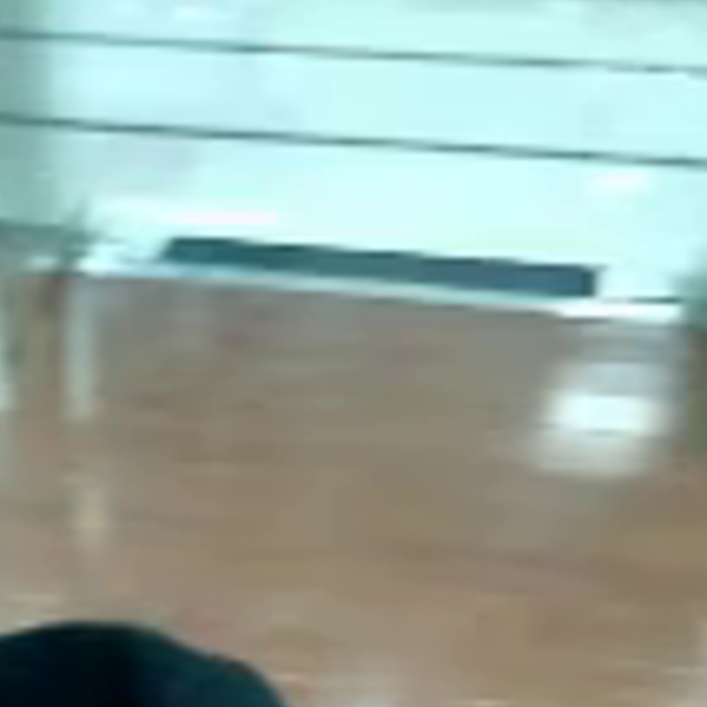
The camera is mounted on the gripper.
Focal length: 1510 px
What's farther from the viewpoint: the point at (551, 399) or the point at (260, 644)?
The point at (551, 399)
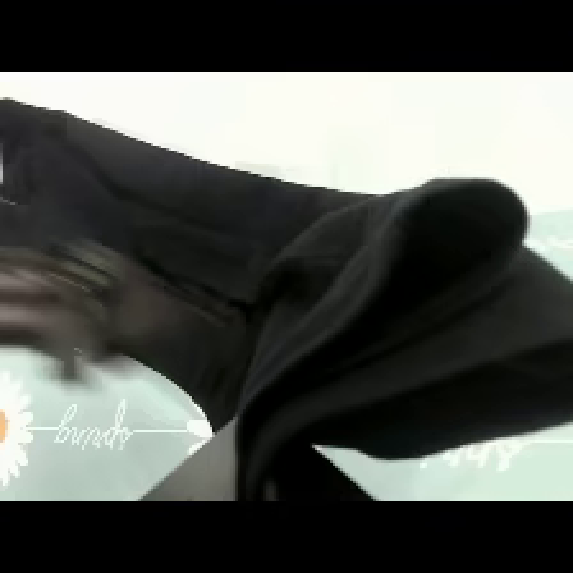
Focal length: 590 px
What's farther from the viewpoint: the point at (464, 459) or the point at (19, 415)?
The point at (19, 415)
